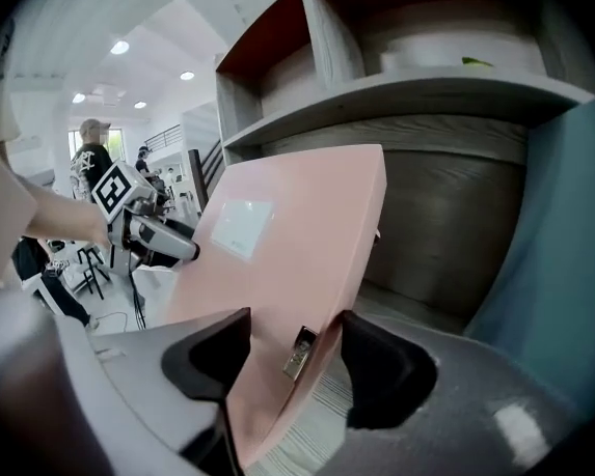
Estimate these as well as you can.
(1) Find the depth of the small metal clasp. Answer in metres.
Solution: around 0.097m
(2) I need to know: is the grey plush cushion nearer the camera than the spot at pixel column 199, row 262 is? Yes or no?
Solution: no grey plush cushion in view
